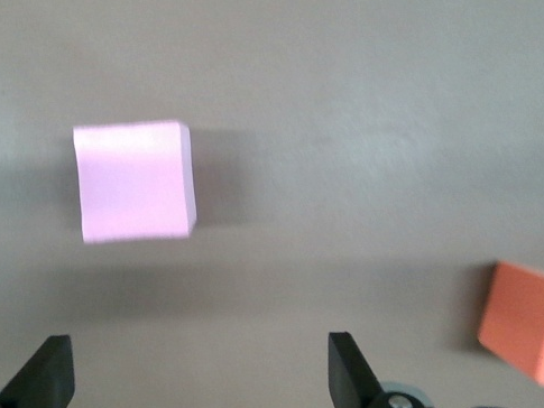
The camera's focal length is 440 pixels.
fingers to the orange cube forward along the gripper's axis	0.085 metres
camera-to-pale pink block distance	0.234 metres
gripper aim correction toward the pale pink block	0.040 metres left and 0.060 metres up
lateral move to align with the orange cube	0.191 metres right
